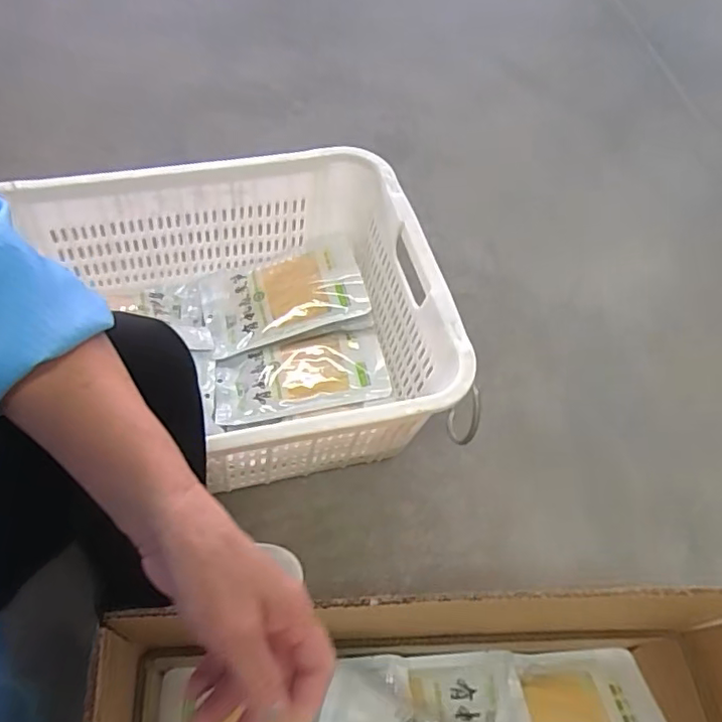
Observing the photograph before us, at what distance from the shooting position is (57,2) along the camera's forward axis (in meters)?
1.448

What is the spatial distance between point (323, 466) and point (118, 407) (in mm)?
491

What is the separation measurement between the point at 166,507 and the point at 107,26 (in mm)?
1489

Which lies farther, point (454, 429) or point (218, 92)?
point (218, 92)

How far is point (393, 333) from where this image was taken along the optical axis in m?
0.856

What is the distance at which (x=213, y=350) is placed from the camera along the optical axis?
87.7 cm

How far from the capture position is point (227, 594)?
288 millimetres

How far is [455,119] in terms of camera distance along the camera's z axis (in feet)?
4.270

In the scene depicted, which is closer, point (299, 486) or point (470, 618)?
point (470, 618)

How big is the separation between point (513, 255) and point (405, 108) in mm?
420

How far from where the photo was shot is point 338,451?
766mm

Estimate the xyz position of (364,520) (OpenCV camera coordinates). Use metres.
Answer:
(0.002, 0.216, 0.819)

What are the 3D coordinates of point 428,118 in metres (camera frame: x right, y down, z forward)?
(0.142, -0.521, 1.286)

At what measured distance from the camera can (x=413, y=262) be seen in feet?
2.532

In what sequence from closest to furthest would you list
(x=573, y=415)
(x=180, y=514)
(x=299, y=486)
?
(x=180, y=514)
(x=299, y=486)
(x=573, y=415)

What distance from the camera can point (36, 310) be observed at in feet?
1.046

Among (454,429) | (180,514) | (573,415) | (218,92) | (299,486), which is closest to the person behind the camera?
(180,514)

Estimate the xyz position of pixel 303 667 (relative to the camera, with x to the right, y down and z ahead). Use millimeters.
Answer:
(-32, 166, 326)

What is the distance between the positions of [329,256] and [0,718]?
70.3cm

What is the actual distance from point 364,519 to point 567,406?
1.266 feet

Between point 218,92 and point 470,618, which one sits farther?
point 218,92

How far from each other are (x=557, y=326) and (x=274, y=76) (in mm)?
743

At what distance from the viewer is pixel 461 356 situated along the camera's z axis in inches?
26.79
